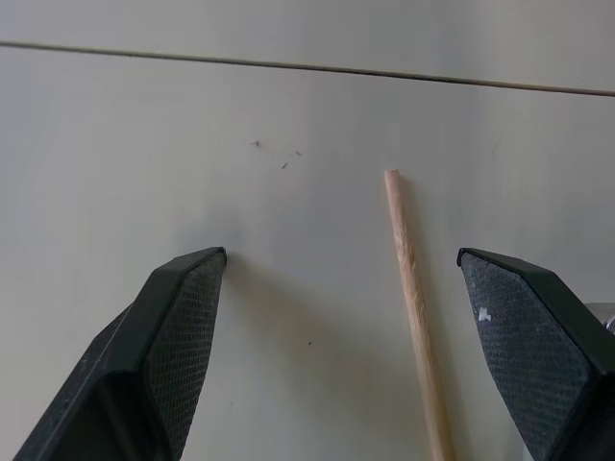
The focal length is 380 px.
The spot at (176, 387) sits 6.8 centimeters from the camera.
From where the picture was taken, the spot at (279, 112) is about 11.9 centimeters away.
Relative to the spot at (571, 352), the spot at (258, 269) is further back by 4.9 centimeters.
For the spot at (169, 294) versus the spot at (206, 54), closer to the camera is the spot at (169, 294).
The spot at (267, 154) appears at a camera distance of 11.6 centimeters.
